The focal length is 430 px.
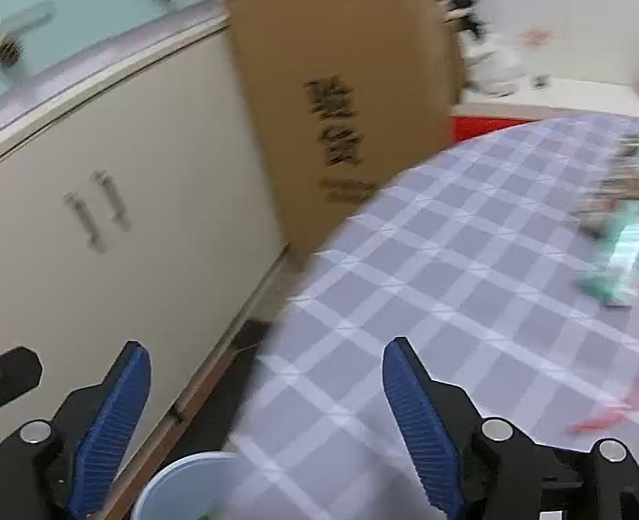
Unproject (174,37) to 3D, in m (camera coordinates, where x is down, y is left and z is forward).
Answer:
(-0.496, 0.313, 0.828)

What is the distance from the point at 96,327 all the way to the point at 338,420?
0.675 metres

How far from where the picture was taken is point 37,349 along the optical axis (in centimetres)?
59.4

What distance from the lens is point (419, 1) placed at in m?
0.720

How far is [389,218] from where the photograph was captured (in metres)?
0.285

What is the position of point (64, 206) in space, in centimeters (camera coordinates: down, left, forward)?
(-8.5, 41.4, 60.8)

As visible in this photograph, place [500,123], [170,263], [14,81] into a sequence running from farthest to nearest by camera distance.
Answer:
[500,123] → [170,263] → [14,81]

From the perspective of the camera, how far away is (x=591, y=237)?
0.763 feet

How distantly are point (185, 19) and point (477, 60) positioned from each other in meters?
0.845

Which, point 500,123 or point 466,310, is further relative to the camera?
point 500,123

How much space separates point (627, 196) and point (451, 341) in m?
0.144

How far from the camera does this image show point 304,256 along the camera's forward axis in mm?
1281

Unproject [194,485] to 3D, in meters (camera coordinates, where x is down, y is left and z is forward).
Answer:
(0.402, 0.208, 0.661)

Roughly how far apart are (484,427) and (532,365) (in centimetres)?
12.1

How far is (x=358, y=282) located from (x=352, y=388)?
7.0 cm

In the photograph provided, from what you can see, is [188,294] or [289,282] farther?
[289,282]

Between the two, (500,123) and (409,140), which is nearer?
(409,140)

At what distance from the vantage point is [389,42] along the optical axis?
2.536 feet

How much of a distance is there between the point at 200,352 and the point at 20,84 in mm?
727

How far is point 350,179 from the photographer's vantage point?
1.039 m

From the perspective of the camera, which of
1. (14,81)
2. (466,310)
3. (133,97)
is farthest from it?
(133,97)

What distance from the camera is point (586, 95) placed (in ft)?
3.675

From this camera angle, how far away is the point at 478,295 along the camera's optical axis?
219 mm
